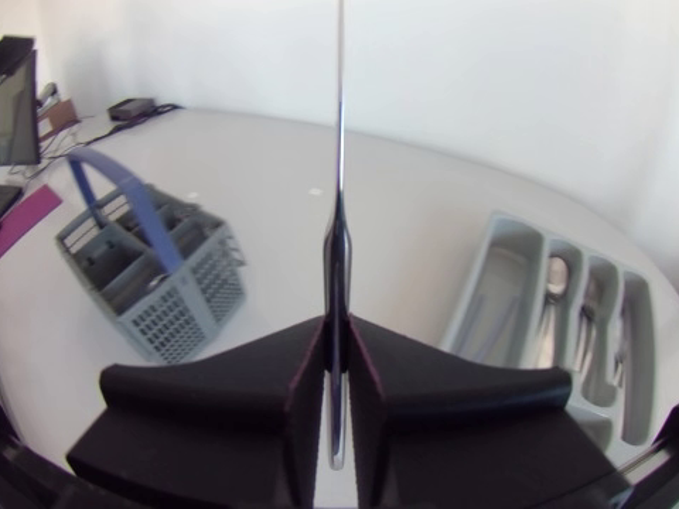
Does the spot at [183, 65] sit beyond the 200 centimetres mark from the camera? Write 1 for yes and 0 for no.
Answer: 0
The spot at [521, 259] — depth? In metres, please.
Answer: ~0.413 metres
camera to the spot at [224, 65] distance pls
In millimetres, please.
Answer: ~790 millimetres
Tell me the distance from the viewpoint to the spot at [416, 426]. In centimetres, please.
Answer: ~4.4 centimetres
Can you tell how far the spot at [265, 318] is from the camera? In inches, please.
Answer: ~14.4 inches
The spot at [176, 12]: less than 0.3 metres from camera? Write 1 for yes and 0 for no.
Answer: 0
